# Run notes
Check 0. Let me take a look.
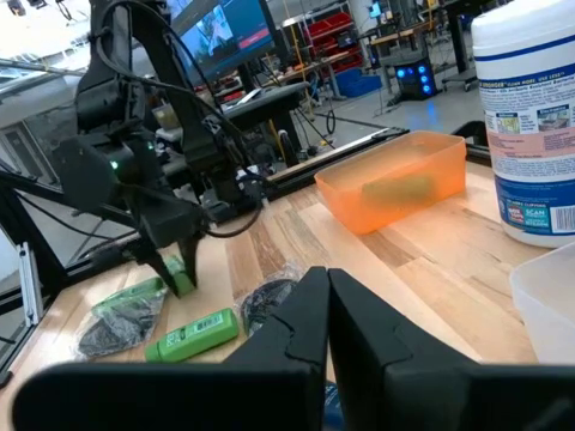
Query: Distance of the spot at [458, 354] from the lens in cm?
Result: Somewhere near 6 cm.
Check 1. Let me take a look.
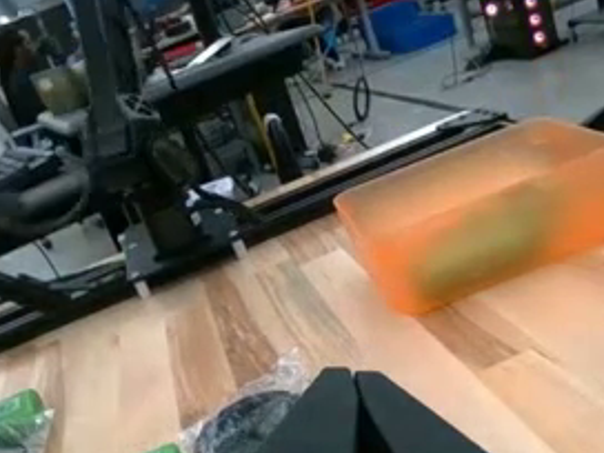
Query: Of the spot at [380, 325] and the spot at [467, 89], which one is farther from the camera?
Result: I'd go with the spot at [467, 89].
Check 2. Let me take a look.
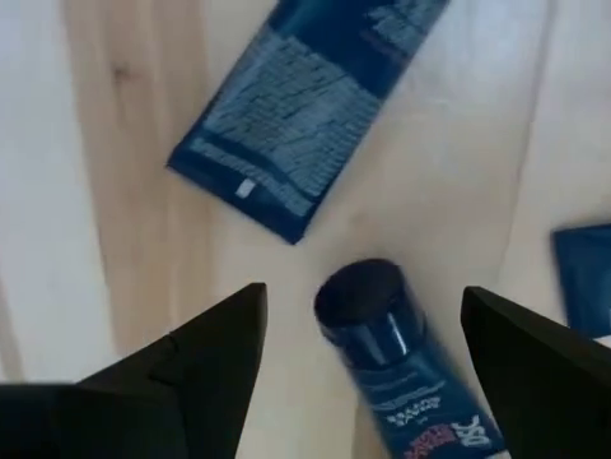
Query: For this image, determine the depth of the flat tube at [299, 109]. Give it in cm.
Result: About 11 cm.
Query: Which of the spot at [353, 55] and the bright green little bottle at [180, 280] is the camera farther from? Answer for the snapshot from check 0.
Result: Probably the spot at [353, 55].
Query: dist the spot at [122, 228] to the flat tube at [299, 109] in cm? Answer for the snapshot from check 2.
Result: I'd say 7 cm.
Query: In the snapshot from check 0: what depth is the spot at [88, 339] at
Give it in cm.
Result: The depth is 48 cm.
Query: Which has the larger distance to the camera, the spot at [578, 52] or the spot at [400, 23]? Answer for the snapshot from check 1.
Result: The spot at [400, 23].
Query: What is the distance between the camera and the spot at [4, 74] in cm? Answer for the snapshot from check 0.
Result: 409 cm or so.
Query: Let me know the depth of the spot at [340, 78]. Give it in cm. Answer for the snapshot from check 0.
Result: Somewhere near 487 cm.
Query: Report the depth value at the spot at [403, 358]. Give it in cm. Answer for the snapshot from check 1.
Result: I'd say 46 cm.
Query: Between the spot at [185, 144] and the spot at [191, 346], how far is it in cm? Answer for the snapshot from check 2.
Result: Roughly 7 cm.
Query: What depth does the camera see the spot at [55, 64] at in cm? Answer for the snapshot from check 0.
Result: I'd estimate 430 cm.
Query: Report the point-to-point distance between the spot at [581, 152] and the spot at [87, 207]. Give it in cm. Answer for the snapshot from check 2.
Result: Roughly 15 cm in a straight line.
